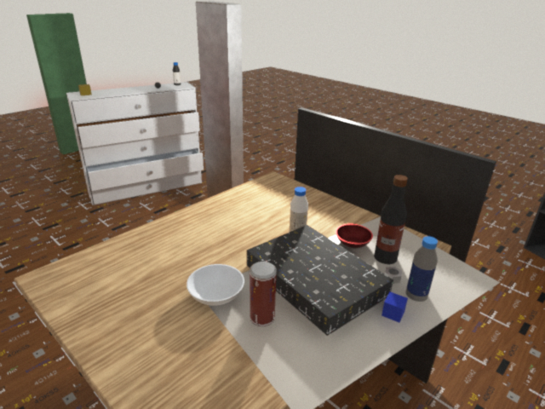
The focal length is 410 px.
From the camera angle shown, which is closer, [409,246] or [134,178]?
[409,246]

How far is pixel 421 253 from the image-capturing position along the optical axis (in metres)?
0.888

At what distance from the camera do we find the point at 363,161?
1.409m

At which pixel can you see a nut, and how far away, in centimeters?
(393,273), 101.0 centimeters

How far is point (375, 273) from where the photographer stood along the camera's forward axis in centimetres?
93.9

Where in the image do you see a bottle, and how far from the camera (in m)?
(298, 210), 1.095 m

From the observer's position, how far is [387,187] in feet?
4.513

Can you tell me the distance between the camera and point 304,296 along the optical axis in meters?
0.868

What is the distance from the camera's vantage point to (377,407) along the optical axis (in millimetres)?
1462

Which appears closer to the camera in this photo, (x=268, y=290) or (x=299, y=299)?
(x=268, y=290)

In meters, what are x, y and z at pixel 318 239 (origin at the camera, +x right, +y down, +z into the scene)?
(0.117, 0.091, 1.055)

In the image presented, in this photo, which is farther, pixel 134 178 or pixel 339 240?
pixel 134 178

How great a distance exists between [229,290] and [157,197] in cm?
199.2

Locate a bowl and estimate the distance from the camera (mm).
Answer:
(215,284), 963 mm

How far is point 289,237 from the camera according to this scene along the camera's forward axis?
3.486 ft

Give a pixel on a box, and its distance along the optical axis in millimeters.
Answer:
(322, 277), 924 millimeters

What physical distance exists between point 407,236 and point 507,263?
1403mm

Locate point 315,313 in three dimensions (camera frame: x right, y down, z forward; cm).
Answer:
(8.9, 22.6, 84.8)

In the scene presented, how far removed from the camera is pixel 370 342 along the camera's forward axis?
82.4cm

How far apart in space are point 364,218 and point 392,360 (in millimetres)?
718

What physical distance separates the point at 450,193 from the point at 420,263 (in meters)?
0.432
